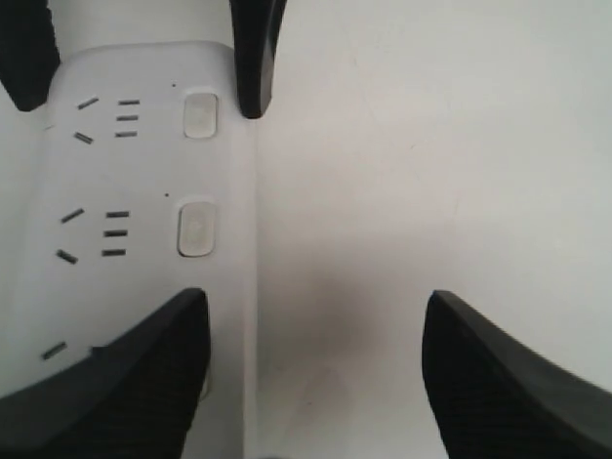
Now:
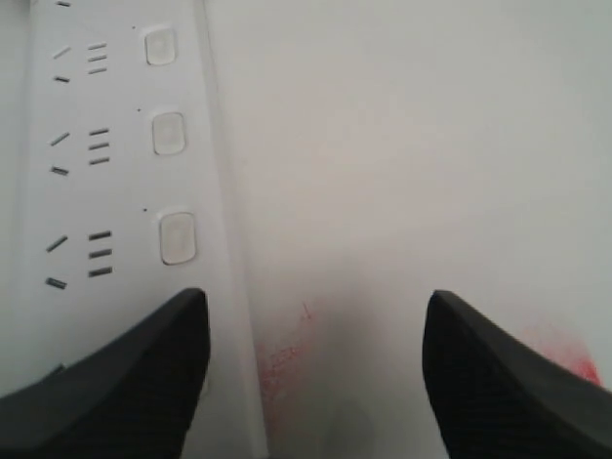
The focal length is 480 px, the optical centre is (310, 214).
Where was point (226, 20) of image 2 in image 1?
[278, 159]
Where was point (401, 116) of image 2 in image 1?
hidden
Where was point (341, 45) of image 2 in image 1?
[410, 220]
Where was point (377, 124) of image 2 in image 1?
hidden
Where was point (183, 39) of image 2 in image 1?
[225, 219]
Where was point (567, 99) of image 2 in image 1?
out of view
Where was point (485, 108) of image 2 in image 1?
[576, 345]
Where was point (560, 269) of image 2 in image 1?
out of view
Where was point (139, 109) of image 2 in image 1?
hidden
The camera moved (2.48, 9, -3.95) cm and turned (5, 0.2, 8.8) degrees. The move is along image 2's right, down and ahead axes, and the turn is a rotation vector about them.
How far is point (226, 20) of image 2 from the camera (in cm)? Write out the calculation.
Match in image 1: (278, 159)
Lens distortion: small
Corrected for the turn = (278, 159) rotated by (-5, -0.2, -8.8) degrees = (272, 207)
Parallax in y = 207 - 20 = 187 px
Pixels from centre = 207 - 214 = -7 px
Depth = (focal length * move down - pixels from centre * move ahead) / parallax = (480 * 9 - (-7) * (-3.95)) / 187 = (4320 - 27.65) / 187 = 4292.35 / 187 = 23.0 cm
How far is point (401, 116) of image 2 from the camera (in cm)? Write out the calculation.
Match in image 1: hidden, so can't triangulate
Estimated depth: about 20.5 cm
